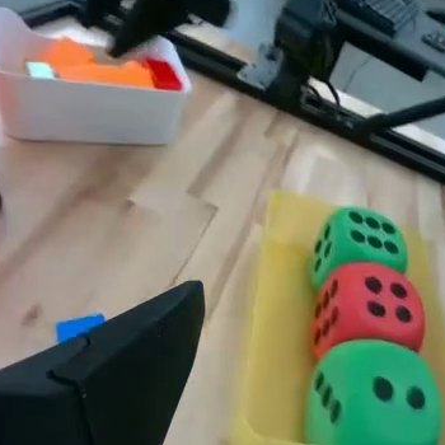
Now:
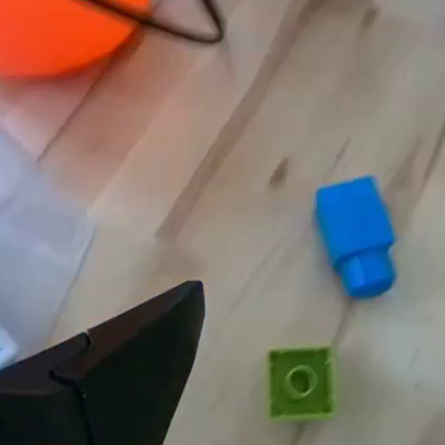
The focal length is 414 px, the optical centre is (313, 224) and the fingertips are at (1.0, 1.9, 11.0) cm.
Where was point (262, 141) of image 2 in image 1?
[20, 290]
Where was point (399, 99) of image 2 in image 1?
[141, 263]
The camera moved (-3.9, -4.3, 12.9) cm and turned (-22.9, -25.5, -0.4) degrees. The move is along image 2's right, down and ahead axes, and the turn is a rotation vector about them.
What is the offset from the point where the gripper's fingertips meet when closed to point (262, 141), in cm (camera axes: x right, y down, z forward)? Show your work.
Same point in image 1: (20, 290)
Lens distortion: small, but the parallax is too slight for a reliable depth
Depth ≈ 26.3 cm
Right of the camera = (x − centre x) × depth ÷ focal length = (262 − 313) × 26.3 ÷ 414 = -3.2 cm
Down from the camera = (y − centre y) × depth ÷ focal length = (141 − 224) × 26.3 ÷ 414 = -5.3 cm
Offset = (right, down, depth) − fingertips = (-3.2, -5.3, 26.3) − (1.0, 1.9, 11.0) = (-4.2, -7.2, 15.3) cm
If I closed now, would that point be between the fingertips? no
